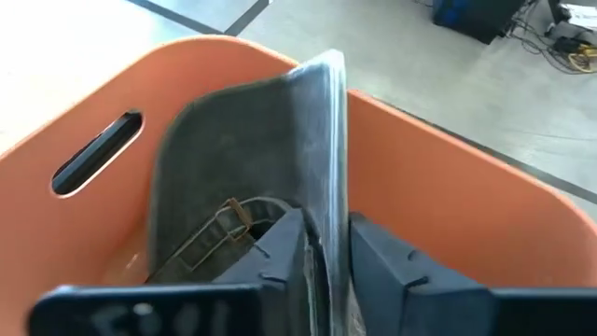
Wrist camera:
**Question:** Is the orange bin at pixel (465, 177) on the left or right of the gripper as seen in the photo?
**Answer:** Right

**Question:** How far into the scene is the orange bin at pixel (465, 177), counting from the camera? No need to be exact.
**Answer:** 0.19m

